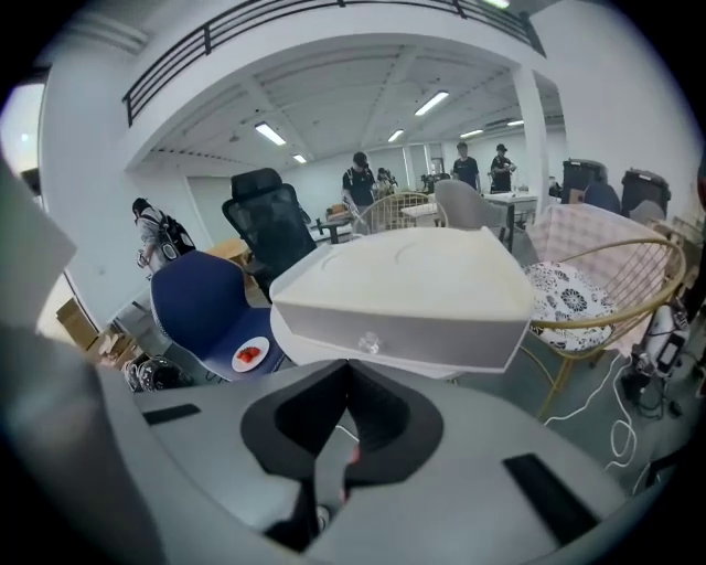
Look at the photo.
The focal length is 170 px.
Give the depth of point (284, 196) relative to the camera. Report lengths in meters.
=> around 1.07 m
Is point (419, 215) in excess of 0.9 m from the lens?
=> yes
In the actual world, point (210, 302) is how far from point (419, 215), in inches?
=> around 69 in
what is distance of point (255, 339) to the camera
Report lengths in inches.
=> around 22 in
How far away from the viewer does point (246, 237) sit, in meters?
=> around 0.93 m
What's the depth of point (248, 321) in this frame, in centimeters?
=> around 71 cm
